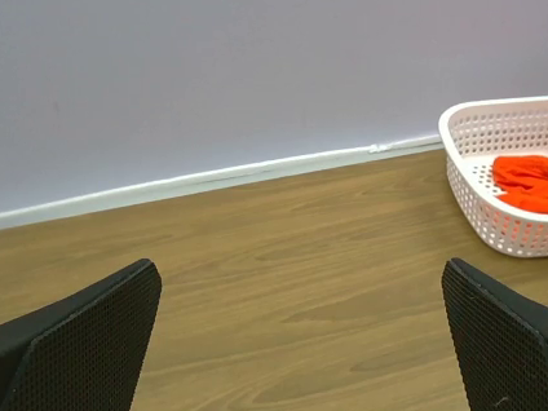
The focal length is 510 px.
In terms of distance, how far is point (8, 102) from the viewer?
602 millimetres

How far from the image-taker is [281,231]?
0.62 meters

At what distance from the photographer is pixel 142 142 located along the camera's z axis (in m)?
0.67

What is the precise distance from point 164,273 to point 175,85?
0.23m

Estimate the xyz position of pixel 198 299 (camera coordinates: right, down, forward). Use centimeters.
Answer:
(-8.0, 10.0, 54.9)

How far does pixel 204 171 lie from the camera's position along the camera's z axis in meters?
0.72

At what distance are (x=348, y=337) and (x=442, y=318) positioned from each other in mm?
102

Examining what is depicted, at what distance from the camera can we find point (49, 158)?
656 millimetres

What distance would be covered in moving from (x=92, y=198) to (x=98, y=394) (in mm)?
615

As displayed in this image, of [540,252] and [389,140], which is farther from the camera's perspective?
[389,140]

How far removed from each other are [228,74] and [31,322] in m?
0.57

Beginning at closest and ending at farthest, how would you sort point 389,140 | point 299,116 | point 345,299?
point 345,299
point 299,116
point 389,140

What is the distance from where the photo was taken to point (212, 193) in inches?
26.85

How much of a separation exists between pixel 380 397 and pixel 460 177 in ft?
0.87

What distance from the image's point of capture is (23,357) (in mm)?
86

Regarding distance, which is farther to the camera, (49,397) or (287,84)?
(287,84)

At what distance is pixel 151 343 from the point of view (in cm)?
51.0

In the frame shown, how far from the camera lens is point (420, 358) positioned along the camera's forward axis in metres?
0.48

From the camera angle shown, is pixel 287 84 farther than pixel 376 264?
Yes

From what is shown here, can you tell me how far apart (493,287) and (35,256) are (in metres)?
0.60

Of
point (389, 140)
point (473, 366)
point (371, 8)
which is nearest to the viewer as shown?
point (473, 366)

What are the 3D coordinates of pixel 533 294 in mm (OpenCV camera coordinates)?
(282, 97, 525)

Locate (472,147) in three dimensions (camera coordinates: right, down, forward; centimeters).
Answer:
(28.0, -8.1, 69.2)
